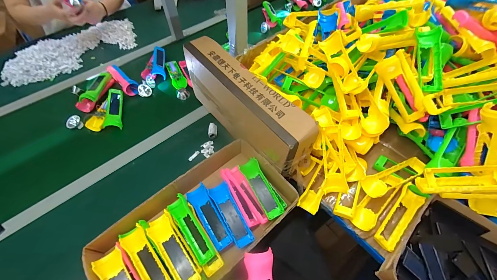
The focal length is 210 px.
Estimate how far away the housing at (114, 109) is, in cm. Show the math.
Endpoints: (114, 89), (112, 126)
Actual size: about 12.2 cm
Size in pixels = sqrt((114 - 112)^2 + (126 - 89)^2) = 37 px
Depth = focal length * actual size / size in pixels = 210 * 12.2 / 37 = 69.2 cm
